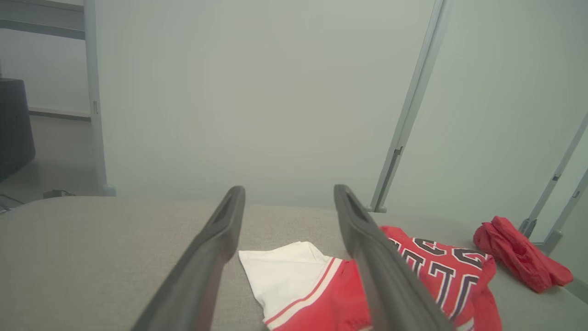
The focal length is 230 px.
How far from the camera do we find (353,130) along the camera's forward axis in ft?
2.602

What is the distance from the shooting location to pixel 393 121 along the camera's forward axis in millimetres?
810

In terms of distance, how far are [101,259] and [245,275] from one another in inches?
7.37

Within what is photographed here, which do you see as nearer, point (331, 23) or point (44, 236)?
point (44, 236)

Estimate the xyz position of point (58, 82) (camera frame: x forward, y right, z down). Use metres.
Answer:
(2.045, -2.258, -0.901)

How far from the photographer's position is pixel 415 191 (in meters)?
0.948

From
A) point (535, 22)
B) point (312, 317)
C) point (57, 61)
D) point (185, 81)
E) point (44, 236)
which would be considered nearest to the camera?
point (312, 317)

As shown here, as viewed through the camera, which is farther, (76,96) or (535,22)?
(76,96)

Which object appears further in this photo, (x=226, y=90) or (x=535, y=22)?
(x=535, y=22)

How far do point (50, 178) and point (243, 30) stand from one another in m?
1.392

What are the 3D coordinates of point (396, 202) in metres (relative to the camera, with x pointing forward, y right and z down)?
(0.954, 0.435, 0.114)

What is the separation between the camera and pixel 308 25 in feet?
2.118

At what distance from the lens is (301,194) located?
84.9 centimetres

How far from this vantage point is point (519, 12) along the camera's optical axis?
0.726m

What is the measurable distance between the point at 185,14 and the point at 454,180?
1139 mm

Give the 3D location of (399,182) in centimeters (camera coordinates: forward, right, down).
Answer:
(91.8, 43.4, 2.9)

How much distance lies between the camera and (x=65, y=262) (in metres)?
0.268

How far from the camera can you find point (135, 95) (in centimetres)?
62.9

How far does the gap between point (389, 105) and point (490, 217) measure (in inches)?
33.36

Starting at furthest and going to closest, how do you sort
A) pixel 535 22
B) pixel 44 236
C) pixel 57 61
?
pixel 57 61, pixel 535 22, pixel 44 236

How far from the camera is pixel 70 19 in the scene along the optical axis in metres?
0.574

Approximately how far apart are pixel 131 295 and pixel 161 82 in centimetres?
58.6

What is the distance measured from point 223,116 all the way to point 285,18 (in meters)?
0.332
